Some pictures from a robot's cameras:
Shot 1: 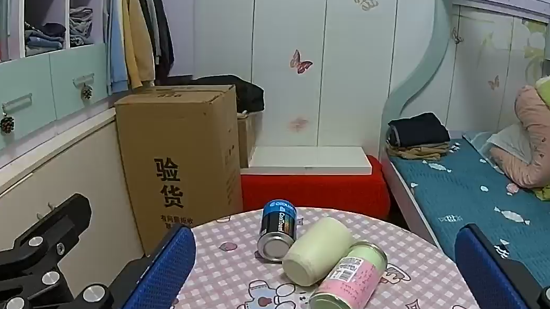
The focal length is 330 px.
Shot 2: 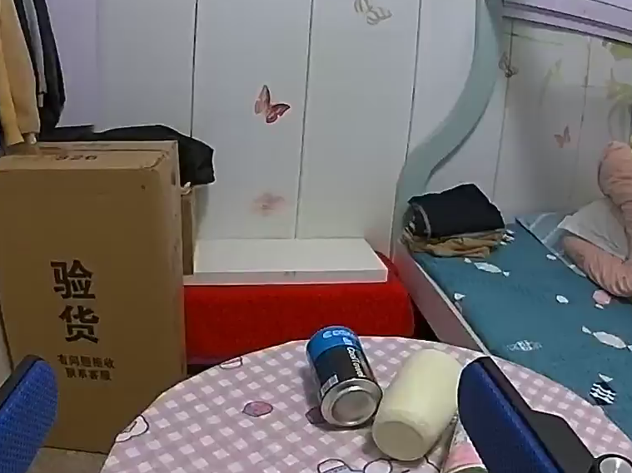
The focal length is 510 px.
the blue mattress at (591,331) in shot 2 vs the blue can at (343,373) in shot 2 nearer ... The blue can.
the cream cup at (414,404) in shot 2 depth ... 43.8 cm.
